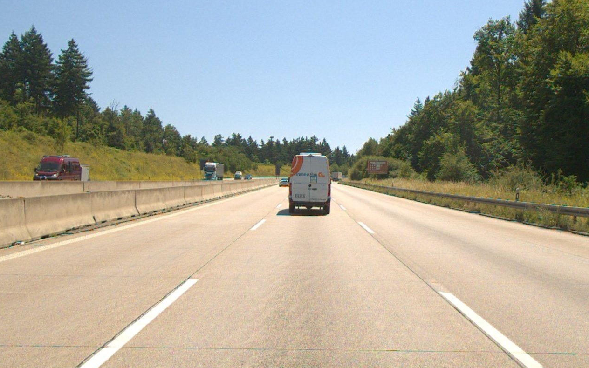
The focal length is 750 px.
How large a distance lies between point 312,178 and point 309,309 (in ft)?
79.5

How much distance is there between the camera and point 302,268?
1333 centimetres

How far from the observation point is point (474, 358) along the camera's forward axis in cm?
663

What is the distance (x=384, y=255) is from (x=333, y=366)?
10.0 metres

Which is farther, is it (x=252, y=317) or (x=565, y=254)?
(x=565, y=254)

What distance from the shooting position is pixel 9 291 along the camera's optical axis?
1017cm

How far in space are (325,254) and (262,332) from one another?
28.3 feet

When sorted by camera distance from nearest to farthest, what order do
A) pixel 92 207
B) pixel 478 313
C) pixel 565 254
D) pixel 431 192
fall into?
1. pixel 478 313
2. pixel 565 254
3. pixel 92 207
4. pixel 431 192

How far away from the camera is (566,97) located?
62.7 metres

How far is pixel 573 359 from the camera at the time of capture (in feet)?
21.5

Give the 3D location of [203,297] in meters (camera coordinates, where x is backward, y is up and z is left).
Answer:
(-9.91, -1.42, 1.19)

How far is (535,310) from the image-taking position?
9188mm

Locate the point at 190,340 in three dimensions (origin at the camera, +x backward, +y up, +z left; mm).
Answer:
(-7215, -1423, 987)

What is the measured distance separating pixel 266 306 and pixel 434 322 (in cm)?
212

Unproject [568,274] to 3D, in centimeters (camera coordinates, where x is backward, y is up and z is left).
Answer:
(-1295, -151, -477)

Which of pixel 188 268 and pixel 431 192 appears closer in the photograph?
pixel 188 268

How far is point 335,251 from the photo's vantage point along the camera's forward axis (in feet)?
55.2

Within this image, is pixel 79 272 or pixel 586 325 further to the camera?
pixel 79 272

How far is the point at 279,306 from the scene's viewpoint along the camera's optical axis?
923 centimetres

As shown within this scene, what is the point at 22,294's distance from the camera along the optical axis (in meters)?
9.95

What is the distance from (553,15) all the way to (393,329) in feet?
236

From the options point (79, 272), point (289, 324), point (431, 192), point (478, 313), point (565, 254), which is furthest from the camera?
point (431, 192)

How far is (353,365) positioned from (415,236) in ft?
52.0
